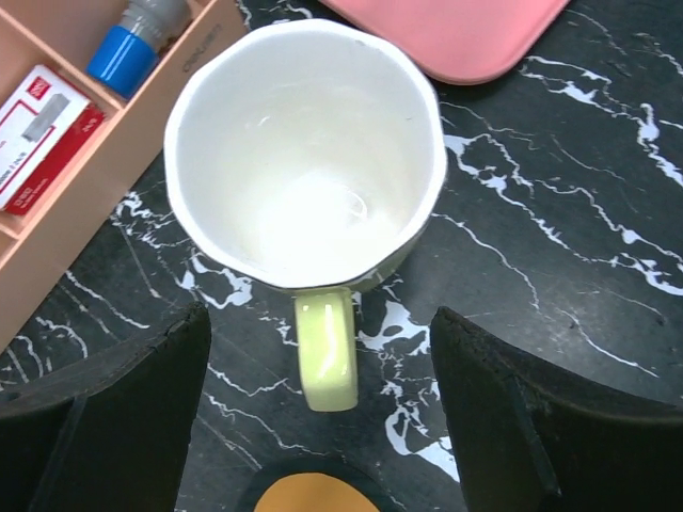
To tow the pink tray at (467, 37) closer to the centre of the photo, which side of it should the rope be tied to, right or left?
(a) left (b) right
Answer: a
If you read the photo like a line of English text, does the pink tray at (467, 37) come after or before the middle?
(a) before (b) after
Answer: b
